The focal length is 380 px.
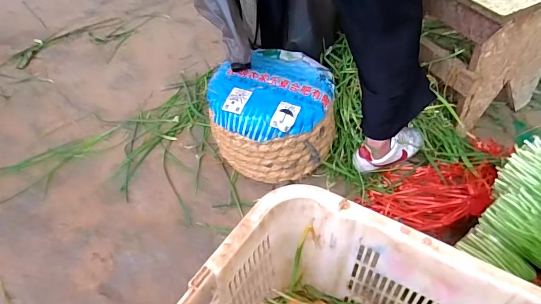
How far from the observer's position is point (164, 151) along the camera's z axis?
3.547 ft

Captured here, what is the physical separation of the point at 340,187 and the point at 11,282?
0.783 meters

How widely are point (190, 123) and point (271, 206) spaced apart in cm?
69.6

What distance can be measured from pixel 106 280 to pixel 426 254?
2.226 feet

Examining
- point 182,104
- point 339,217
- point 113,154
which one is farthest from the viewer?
point 182,104

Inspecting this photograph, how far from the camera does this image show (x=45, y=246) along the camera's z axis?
0.893 m

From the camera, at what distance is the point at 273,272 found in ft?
2.036

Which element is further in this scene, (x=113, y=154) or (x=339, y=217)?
(x=113, y=154)

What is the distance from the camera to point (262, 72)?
897mm

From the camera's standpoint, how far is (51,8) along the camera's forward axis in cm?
172.8

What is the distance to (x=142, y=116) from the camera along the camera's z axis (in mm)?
1182

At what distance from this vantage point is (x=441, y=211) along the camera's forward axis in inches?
33.83

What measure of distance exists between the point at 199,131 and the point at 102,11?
955 mm

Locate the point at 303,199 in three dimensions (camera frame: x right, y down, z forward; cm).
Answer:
(4.7, 6.7, 53.9)

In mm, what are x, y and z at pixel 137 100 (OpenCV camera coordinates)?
(-429, -168, 1225)

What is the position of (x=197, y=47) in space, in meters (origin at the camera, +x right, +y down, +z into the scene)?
(-0.272, -0.389, 1.418)

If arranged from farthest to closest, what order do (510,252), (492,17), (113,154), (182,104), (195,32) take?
1. (195,32)
2. (182,104)
3. (113,154)
4. (492,17)
5. (510,252)

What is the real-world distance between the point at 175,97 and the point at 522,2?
95.0 cm

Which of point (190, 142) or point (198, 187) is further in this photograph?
point (190, 142)

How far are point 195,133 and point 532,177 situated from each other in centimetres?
82.3

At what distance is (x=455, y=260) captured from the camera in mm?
454

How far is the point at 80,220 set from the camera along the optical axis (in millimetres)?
943

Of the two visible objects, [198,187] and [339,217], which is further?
[198,187]
